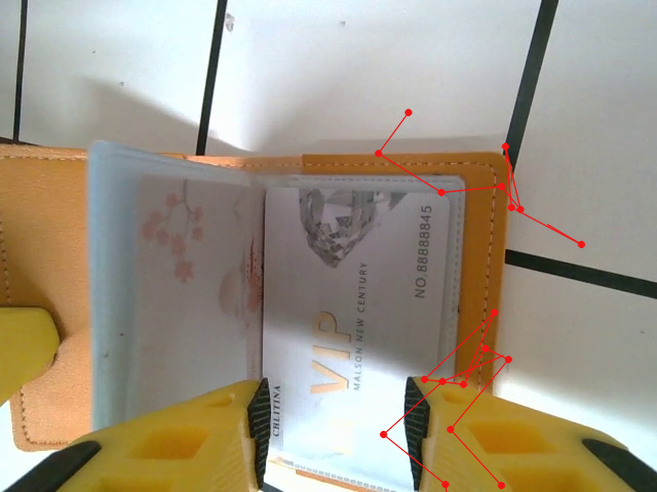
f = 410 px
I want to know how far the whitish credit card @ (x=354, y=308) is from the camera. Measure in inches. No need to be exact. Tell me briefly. 5 inches or so.
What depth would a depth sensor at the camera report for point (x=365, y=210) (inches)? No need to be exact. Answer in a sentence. The camera is 4 inches from point (x=365, y=210).
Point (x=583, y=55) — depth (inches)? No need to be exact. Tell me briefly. Roughly 4 inches.
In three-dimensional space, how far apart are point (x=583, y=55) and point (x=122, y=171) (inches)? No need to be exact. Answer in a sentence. I'd say 4 inches.
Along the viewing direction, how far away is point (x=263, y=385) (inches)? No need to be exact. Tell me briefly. 3 inches or so.
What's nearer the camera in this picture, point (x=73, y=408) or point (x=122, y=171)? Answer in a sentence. I'd say point (x=122, y=171).
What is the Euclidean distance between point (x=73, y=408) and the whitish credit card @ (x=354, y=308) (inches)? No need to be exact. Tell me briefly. About 4 inches, straight-line.
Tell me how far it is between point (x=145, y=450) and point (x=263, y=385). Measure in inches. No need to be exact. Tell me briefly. Best guess: 1 inch.
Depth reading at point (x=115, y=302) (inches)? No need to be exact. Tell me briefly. Roughly 3 inches from the viewpoint.
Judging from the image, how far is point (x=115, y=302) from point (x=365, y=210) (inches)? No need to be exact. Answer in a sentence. I'd say 3 inches.
